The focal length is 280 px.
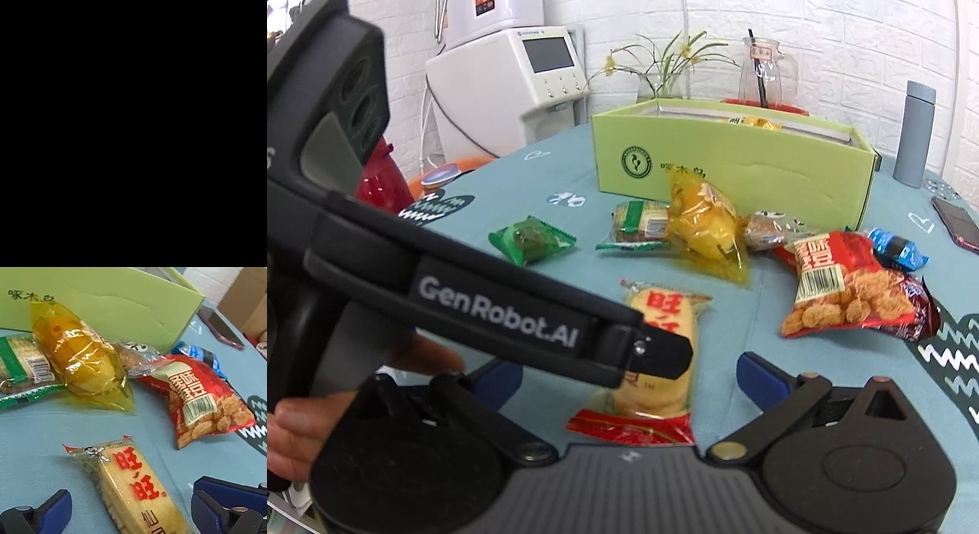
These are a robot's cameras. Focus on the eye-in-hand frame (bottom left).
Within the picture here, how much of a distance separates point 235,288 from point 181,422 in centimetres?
85.7

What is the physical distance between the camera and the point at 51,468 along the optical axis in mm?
173

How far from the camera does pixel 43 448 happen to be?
0.181m

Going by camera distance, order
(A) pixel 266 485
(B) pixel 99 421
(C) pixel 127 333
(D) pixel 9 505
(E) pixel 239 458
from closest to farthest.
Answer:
(D) pixel 9 505, (A) pixel 266 485, (B) pixel 99 421, (E) pixel 239 458, (C) pixel 127 333

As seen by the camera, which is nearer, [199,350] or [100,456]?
[100,456]

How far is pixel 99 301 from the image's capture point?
10.49 inches

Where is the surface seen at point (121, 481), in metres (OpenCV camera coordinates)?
(-0.007, 0.047, 0.159)

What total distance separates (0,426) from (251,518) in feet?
0.529

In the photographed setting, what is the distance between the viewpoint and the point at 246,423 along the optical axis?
253 millimetres

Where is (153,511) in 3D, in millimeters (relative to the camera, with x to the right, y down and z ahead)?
(12, 64, 154)

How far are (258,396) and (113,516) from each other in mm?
331

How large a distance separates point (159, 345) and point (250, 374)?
8.20 inches

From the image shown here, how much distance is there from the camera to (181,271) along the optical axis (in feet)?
1.973

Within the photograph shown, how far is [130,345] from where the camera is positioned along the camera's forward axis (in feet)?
0.877

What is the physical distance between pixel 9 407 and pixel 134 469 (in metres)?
0.101

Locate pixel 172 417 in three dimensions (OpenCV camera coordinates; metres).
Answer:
(0.036, 0.015, 0.256)

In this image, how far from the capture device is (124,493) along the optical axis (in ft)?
0.508

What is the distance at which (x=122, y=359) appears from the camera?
248 millimetres

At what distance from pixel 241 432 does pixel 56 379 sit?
0.213 m

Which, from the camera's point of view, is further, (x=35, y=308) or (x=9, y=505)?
(x=35, y=308)

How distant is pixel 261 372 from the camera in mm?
495

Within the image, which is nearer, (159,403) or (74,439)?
(74,439)

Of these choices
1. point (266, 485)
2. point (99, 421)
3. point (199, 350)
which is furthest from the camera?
point (199, 350)
